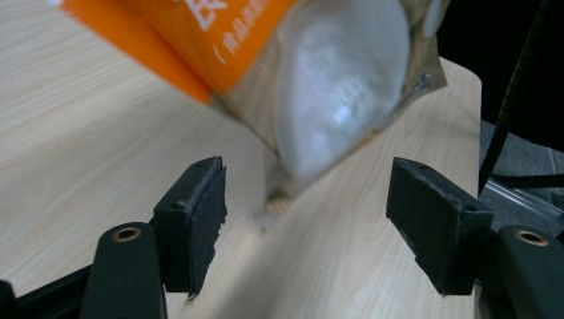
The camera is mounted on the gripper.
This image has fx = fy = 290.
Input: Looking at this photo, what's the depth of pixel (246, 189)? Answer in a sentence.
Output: Its depth is about 0.185 m.
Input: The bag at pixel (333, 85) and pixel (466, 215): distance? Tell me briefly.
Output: Looks like 0.060 m.
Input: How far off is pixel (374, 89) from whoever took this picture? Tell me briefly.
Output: About 0.108 m.
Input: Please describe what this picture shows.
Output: A blurred orange and brown package with a translucent area is seen above a light wood-grain surface, with two black gripper jaws at the lower left and right.
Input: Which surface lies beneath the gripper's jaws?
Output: A light wood-grain tabletop
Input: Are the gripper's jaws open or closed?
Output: Open
